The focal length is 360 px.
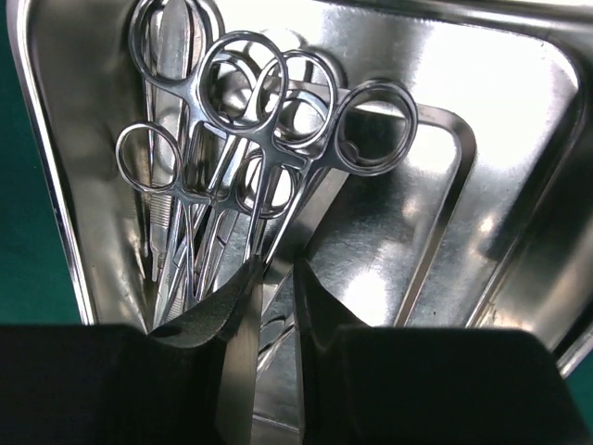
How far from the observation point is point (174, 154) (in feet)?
0.447

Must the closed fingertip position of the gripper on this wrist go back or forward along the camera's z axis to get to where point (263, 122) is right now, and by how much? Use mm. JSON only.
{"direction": "back", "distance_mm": 31}

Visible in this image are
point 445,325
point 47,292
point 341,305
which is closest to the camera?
point 341,305

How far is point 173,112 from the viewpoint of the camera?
0.131 m

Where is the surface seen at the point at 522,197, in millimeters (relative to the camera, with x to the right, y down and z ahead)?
(77, -8, 120)

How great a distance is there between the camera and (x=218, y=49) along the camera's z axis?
0.113m

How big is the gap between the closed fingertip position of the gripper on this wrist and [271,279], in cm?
1.1

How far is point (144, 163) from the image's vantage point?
14.5 centimetres

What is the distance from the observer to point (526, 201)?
0.121 meters

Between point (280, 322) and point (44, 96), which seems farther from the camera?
point (280, 322)

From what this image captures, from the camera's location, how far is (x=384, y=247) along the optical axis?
0.141 meters

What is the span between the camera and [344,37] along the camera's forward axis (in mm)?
107

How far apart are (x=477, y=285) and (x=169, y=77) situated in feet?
0.454

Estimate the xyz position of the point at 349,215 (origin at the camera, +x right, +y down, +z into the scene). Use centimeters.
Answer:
(2.1, -0.2, 13.7)

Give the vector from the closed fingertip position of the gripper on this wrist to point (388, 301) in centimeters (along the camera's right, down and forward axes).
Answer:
(4.7, 1.5, 0.5)

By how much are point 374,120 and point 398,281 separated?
0.067 meters

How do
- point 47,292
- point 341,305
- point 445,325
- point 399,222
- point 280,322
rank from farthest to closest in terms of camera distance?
point 47,292 > point 280,322 > point 445,325 > point 399,222 > point 341,305

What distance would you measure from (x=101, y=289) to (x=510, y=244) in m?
0.159

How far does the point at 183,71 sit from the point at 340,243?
8.5 centimetres

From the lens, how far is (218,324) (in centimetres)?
8.1

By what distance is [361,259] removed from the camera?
0.146 meters

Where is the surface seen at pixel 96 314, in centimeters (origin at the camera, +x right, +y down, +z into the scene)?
(-8.0, 3.9, 14.6)

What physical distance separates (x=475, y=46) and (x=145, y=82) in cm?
11.0

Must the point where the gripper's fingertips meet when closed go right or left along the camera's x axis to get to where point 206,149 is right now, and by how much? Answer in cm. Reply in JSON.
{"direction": "left", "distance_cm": 2.7}

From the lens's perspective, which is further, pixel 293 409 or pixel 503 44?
pixel 293 409

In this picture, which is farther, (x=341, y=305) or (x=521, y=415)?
(x=341, y=305)

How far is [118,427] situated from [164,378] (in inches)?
0.44
